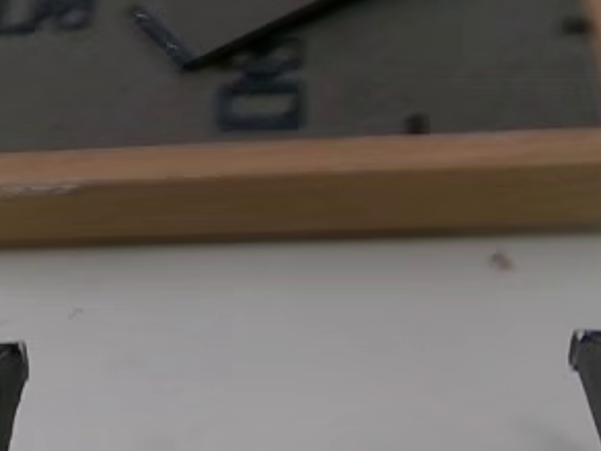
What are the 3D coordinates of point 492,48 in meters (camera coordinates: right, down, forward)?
(0.040, -0.037, 0.178)

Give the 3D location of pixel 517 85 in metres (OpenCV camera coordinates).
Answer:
(0.043, -0.028, 0.171)

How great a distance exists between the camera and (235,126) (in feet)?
0.560

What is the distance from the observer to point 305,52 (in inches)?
7.16

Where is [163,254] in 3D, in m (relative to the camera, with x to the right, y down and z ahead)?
(-0.031, 0.007, 0.181)

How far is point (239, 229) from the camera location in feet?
0.575

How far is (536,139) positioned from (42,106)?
105mm

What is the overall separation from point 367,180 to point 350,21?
0.141ft

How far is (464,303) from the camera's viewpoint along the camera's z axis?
166 mm

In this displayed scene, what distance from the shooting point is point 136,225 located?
0.572 feet

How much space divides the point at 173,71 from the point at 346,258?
5.7 cm

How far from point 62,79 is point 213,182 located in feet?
0.160

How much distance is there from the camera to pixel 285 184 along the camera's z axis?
0.164 meters

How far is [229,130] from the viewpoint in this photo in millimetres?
170

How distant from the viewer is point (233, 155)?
16.5 cm

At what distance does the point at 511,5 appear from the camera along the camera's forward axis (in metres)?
0.185

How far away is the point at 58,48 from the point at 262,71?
0.166ft
